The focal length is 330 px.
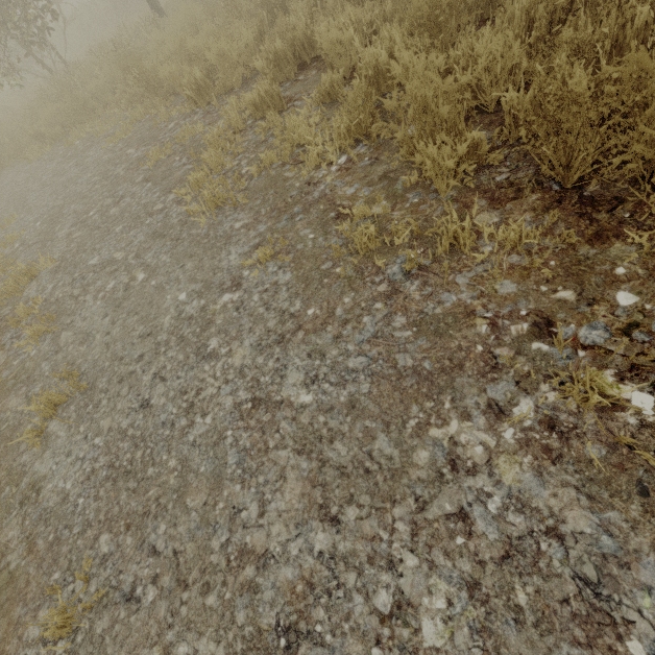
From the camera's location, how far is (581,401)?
130 centimetres

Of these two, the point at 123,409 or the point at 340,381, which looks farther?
the point at 123,409

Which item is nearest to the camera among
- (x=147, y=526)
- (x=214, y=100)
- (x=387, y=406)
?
(x=387, y=406)

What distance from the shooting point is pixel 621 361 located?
4.41ft

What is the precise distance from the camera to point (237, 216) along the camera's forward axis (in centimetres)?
307

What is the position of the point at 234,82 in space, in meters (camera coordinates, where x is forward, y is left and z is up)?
(5.18, 1.46, 3.82)

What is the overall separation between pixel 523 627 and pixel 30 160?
11656mm

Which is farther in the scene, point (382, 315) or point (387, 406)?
point (382, 315)

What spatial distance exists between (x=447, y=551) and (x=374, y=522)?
0.92 ft

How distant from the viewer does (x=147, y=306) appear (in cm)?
280

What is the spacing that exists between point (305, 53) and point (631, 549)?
19.0 ft

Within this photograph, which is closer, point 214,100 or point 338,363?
point 338,363

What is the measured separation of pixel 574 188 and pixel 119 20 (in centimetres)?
2293

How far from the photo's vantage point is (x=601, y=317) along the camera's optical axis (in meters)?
1.46

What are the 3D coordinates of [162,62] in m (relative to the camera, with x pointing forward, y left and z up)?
(7.28, 3.63, 5.83)

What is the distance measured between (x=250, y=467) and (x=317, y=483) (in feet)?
1.23

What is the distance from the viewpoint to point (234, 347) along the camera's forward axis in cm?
217

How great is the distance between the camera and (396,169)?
8.45ft

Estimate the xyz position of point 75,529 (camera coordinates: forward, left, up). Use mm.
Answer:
(1851, 1396, -1117)

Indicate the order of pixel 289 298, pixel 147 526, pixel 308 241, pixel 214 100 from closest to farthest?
pixel 147 526 < pixel 289 298 < pixel 308 241 < pixel 214 100

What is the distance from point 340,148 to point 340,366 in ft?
7.37

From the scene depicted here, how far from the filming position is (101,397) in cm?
237

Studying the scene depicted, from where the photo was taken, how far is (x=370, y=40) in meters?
4.06
